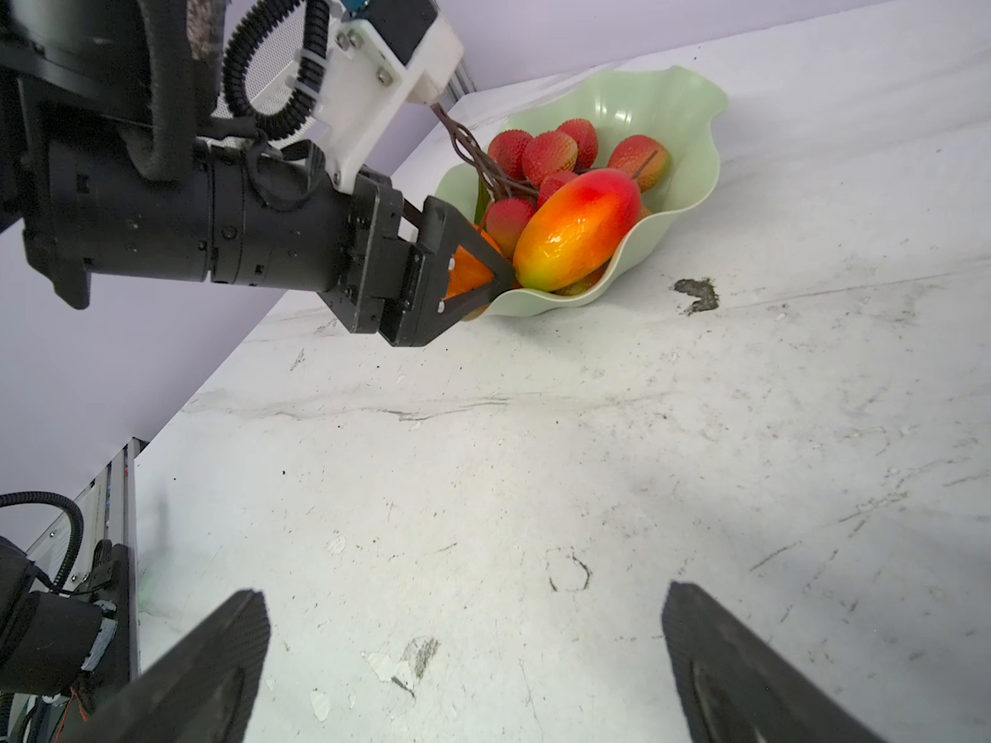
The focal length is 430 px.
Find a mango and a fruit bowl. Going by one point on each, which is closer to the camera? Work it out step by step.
Mango: pixel (583, 221), depth ≈ 23.0 cm
Fruit bowl: pixel (667, 106), depth ≈ 29.1 cm
Comparison: 23.0 < 29.1
Closer to the camera: mango
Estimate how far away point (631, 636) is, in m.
0.181
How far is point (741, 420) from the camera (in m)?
0.205
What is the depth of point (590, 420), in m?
0.247
